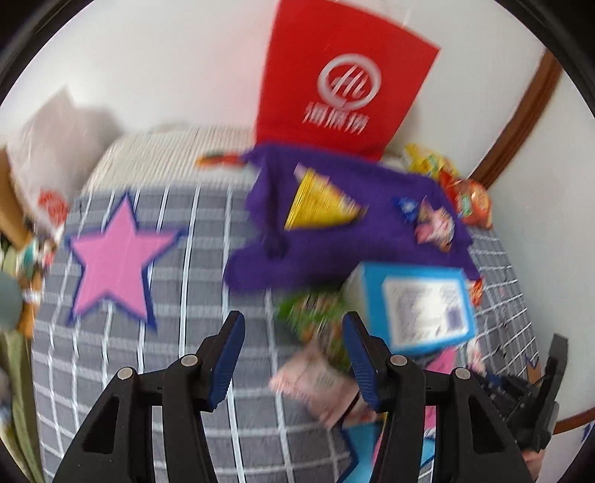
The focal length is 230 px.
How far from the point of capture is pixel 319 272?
21.3 cm

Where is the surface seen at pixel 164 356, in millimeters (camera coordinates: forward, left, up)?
(171, 117, -90)

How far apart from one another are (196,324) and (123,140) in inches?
15.49

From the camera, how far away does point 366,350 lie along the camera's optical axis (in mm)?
81

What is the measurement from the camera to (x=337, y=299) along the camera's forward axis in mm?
215

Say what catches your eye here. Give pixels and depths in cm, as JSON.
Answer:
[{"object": "blurred pink packet", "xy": [316, 379], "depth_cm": 16.6}]

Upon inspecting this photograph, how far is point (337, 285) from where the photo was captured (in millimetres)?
235

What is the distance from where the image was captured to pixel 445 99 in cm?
33.8

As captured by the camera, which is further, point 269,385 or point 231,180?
point 231,180

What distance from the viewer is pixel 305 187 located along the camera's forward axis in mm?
262

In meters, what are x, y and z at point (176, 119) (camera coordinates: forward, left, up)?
(0.341, 0.226, 0.269)

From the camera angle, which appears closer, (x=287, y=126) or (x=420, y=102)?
(x=287, y=126)

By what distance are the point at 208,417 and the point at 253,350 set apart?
79mm

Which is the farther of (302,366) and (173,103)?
(173,103)

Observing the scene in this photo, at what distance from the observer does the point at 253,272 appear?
0.677ft

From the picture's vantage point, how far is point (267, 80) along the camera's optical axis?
23.0 centimetres

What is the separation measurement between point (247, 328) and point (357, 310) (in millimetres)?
103

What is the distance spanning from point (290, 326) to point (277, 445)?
0.384ft
